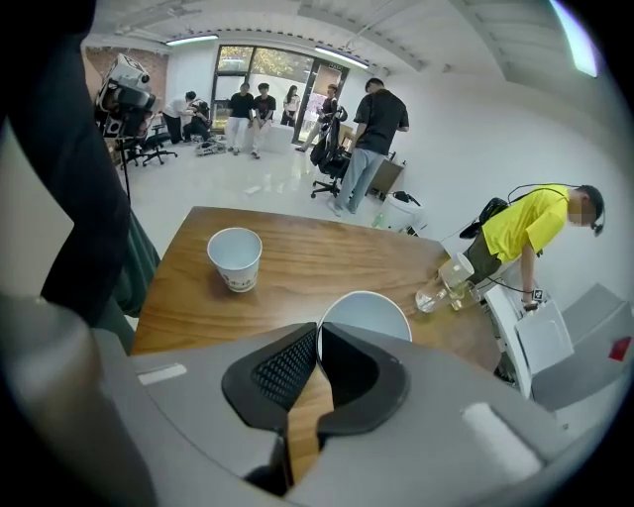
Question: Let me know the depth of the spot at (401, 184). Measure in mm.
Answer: Roughly 2441 mm

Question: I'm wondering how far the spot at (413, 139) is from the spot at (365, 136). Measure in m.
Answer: Roughly 1.742 m

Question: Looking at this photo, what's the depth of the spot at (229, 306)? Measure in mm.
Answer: Roughly 211 mm

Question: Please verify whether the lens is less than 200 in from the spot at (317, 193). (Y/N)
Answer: Y

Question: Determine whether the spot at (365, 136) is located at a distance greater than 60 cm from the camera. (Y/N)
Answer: Y

